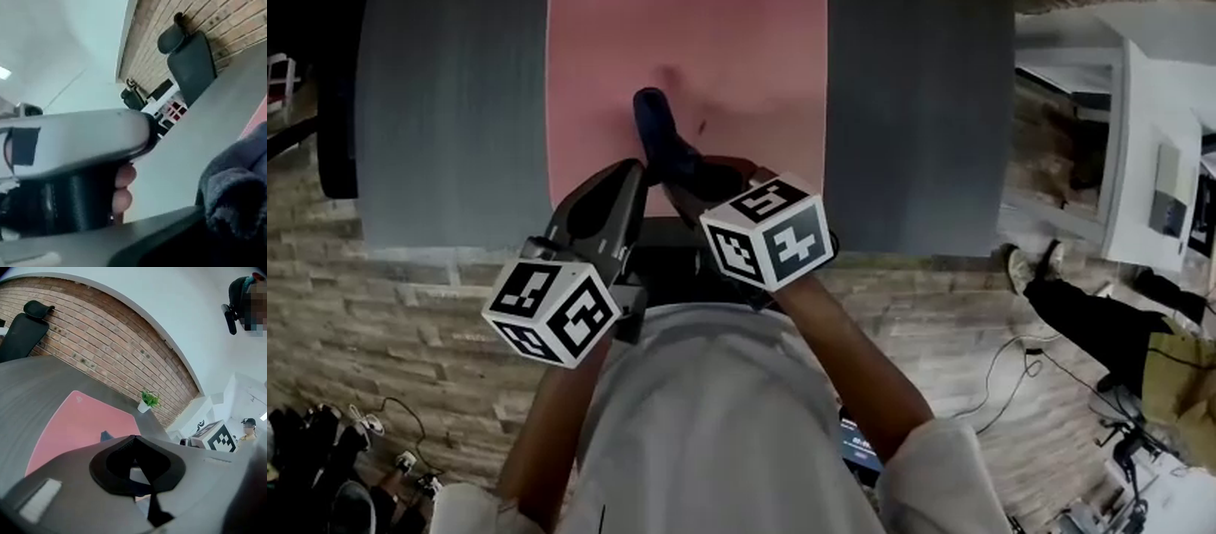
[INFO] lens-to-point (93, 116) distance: 10.2 cm.
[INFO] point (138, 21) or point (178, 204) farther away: Point (138, 21).
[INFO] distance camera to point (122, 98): 418.0 cm.
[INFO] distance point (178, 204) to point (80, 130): 30.5 cm.
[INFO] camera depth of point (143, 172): 65.5 cm.
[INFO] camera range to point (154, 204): 43.8 cm.
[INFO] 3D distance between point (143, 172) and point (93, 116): 57.3 cm.
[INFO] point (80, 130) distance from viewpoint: 10.0 cm.
